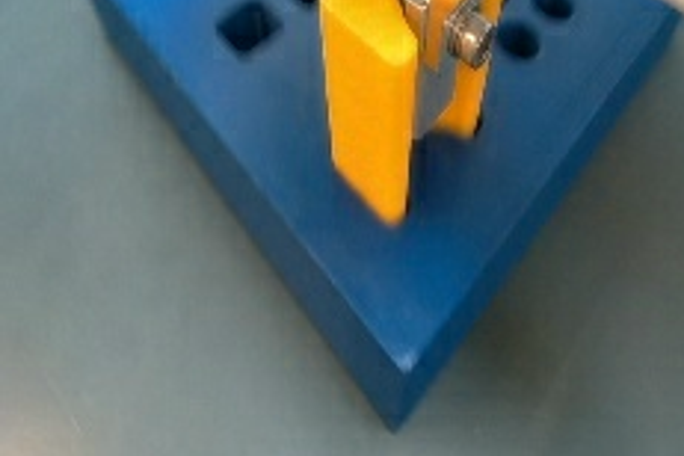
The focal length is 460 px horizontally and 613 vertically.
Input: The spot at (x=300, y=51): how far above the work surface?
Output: 50 mm
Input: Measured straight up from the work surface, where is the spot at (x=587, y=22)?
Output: 49 mm
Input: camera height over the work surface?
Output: 175 mm
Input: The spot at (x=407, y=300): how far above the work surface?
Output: 50 mm
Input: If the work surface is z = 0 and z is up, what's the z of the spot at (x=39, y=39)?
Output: 0 mm
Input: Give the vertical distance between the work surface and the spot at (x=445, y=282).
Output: 49 mm
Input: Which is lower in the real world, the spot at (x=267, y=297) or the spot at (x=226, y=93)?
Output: the spot at (x=267, y=297)
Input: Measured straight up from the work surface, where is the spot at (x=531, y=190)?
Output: 49 mm
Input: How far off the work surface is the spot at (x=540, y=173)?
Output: 49 mm
